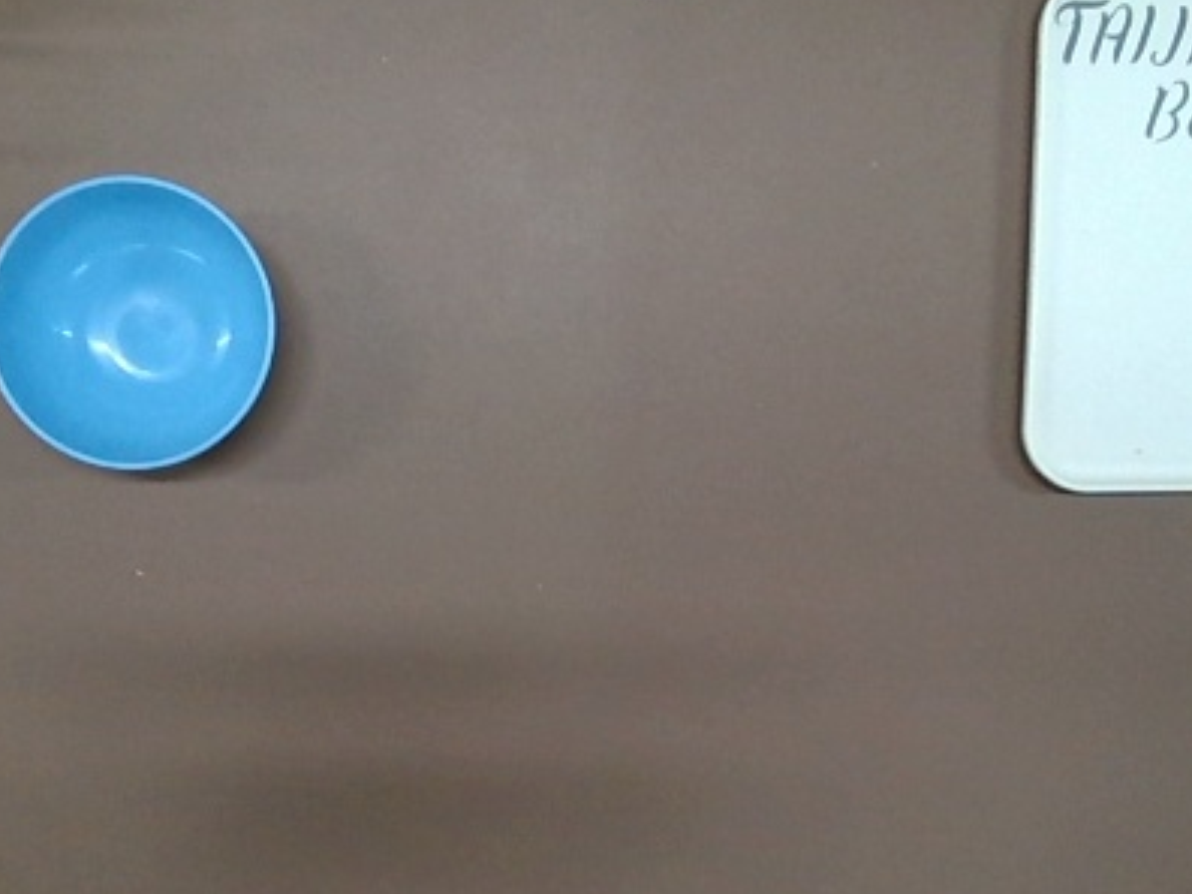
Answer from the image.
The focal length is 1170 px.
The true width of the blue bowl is 134 mm.
